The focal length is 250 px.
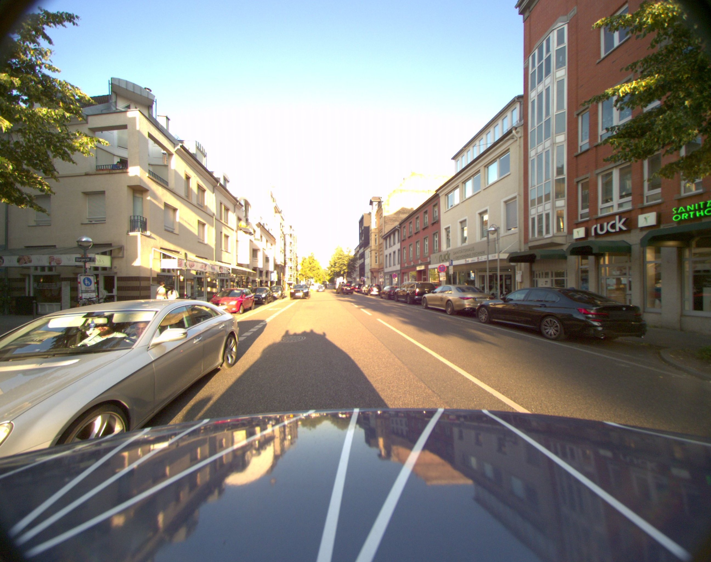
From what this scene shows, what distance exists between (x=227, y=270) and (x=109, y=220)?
8.64 m

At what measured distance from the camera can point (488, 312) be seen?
928 centimetres

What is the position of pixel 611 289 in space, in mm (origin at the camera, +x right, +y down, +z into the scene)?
(9567, 210, 9387)

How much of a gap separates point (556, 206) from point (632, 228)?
2961 millimetres

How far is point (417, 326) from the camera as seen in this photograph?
30.8ft

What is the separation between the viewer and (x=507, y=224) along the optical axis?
14.8m

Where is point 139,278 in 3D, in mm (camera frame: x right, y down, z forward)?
(-11084, -280, 12710)

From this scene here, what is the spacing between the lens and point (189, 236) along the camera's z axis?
17454 mm

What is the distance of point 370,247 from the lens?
49389 millimetres

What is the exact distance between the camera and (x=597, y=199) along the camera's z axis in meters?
9.71

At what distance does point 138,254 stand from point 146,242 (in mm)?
888

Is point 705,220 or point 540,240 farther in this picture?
point 540,240

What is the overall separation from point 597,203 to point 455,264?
8.69 metres

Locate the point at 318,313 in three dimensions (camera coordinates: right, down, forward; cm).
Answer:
(-212, 161, 1375)

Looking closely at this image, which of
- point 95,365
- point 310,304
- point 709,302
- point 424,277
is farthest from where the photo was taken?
point 424,277

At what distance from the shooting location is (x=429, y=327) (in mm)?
9086

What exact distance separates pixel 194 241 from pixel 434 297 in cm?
1711

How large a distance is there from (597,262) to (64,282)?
82.7ft

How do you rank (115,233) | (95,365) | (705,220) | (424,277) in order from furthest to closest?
(424,277)
(115,233)
(705,220)
(95,365)

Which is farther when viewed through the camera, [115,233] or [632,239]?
[115,233]

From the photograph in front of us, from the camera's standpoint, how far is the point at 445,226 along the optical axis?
21974mm

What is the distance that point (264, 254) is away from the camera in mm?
40029

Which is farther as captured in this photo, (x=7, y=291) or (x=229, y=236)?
(x=229, y=236)
